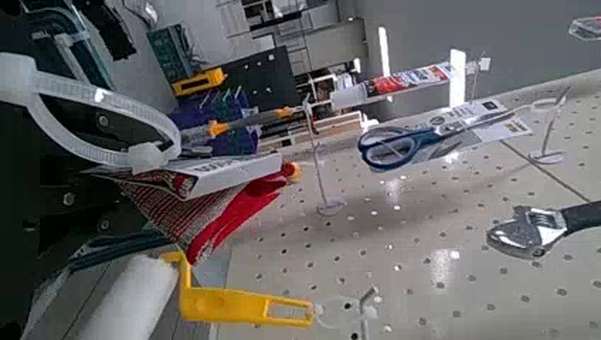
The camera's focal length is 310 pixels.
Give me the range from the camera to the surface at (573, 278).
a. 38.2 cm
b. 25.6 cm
b
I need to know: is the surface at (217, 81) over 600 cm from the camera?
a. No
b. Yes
a
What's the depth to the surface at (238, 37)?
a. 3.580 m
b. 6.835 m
a
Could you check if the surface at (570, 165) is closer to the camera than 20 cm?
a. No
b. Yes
a
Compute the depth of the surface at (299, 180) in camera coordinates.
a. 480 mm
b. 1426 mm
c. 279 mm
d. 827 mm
a
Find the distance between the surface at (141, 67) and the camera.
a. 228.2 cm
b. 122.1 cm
a
